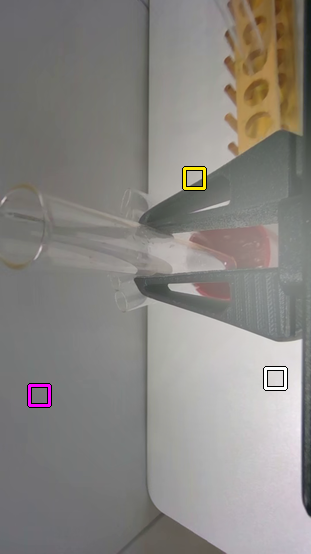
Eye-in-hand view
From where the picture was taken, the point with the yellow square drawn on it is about 0.38 m away.
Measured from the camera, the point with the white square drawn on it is 0.30 m away.
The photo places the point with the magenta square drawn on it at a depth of 0.30 m.
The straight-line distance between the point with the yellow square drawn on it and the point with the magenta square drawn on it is 0.33 m.
